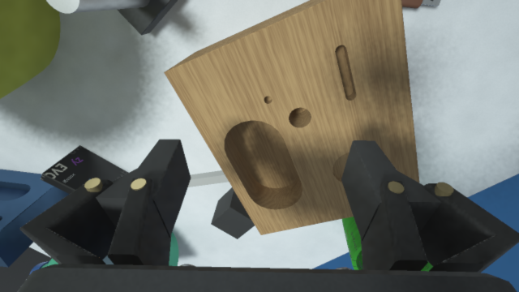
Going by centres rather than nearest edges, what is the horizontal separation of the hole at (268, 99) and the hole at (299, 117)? roughly 2.2 centimetres
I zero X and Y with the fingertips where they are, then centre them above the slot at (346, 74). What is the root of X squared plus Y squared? roughly 4.9 centimetres
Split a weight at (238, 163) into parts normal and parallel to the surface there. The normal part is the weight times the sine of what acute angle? roughly 0 deg
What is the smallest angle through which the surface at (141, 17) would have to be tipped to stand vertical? roughly 90 deg
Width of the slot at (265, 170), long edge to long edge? roughly 4.1 centimetres
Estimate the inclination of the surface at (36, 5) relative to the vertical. roughly 11 deg
